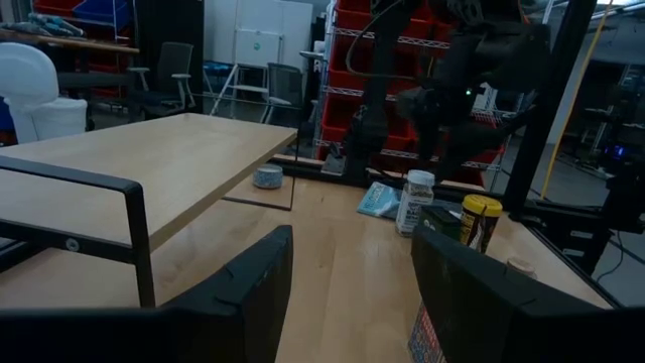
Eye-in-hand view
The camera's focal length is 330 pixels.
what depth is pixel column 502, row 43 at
The depth is 14.9 in.
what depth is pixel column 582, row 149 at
The depth is 148.1 in.
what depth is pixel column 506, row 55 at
The depth is 14.5 in.
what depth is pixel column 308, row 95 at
The depth is 129.3 in.
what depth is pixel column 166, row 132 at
The depth is 15.7 in.
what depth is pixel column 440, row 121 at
The depth is 17.8 in.
